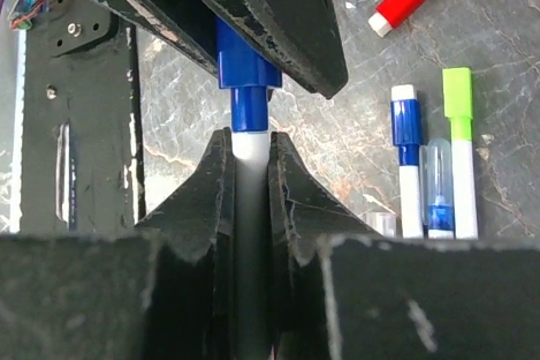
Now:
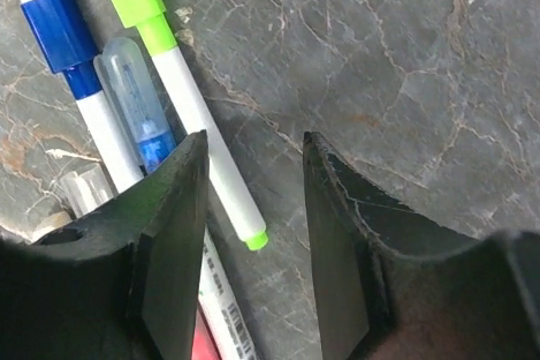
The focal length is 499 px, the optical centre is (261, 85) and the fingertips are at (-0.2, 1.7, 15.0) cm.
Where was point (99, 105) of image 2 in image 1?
[414, 173]
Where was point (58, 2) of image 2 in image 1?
[412, 105]
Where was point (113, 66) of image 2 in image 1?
[431, 152]
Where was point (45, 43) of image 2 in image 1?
[395, 125]
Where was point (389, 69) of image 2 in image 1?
out of view
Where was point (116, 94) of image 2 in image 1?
[427, 170]
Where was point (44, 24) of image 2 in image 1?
[399, 115]
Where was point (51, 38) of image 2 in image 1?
[400, 123]
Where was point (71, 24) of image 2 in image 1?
[416, 120]
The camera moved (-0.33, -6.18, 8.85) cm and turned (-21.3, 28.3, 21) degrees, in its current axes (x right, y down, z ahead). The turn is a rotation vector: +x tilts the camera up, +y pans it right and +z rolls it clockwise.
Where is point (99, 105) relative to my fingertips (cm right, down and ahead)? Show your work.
In image 1: (414, 173)
Lens distortion: small
Corrected for the turn = (414, 173) rotated by (21.3, -28.3, -21) degrees = (151, -29)
Parallax in y = -29 − 105 = -134 px
Pixels from centre = -29 − 85 = -114 px
Depth = (focal length × move down − pixels from centre × move ahead) / parallax = (499 × (-6.18) − (-114) × 8.85) / (-134) = (-3083.82 − (-1008.9)) / (-134) = -2074.92 / (-134) = 15.5 cm
Right of the camera = (x − centre x) × depth / focal length = (99 − 261) × 15.5 / 499 = -5.0 cm
Down from the camera = (y − centre y) × depth / focal length = (105 − 85) × 15.5 / 499 = 0.6 cm
Offset = (right, down, depth) − fingertips = (-5.0, 0.6, 15.5) − (-0.2, 1.7, 15.0) = (-4.8, -1.1, 0.5) cm
Between the fingers? maybe
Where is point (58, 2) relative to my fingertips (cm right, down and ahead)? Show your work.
In image 1: (412, 105)
Lens distortion: small
Corrected for the turn = (412, 105) rotated by (21.3, -28.3, -21) degrees = (125, -97)
Parallax in y = -97 − 2 = -99 px
Pixels from centre = -97 − 85 = -182 px
Depth = (focal length × move down − pixels from centre × move ahead) / parallax = (499 × (-6.18) − (-182) × 8.85) / (-99) = (-3083.82 − (-1610.7)) / (-99) = -1473.12 / (-99) = 14.9 cm
Right of the camera = (x − centre x) × depth / focal length = (58 − 261) × 14.9 / 499 = -6.1 cm
Down from the camera = (y − centre y) × depth / focal length = (2 − 85) × 14.9 / 499 = -2.5 cm
Offset = (right, down, depth) − fingertips = (-6.1, -2.5, 14.9) − (-0.2, 1.7, 15.0) = (-5.9, -4.2, -0.1) cm
Between the fingers? no
